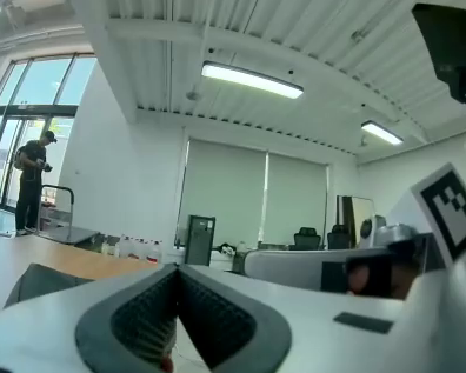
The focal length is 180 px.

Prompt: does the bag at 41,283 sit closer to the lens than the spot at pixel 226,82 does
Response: Yes

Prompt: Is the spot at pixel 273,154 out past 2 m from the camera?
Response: Yes

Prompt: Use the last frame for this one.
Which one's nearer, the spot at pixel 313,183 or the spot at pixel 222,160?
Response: The spot at pixel 222,160

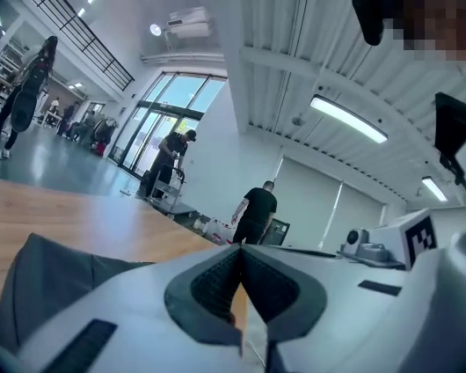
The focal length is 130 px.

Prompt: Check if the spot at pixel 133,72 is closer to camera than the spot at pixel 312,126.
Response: No

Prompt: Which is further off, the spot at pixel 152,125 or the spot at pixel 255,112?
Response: The spot at pixel 152,125

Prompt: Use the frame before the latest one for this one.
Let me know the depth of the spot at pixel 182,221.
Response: Approx. 3.08 m

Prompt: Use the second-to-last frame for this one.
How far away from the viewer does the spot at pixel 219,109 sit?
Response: Approx. 3.00 m

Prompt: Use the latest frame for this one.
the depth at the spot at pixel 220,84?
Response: Approx. 3.78 m

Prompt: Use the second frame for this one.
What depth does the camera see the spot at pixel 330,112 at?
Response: Approx. 1.26 m

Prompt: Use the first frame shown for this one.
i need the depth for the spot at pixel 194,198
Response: Approx. 3.23 m

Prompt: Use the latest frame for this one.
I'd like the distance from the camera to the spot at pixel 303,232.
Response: Approx. 2.78 m

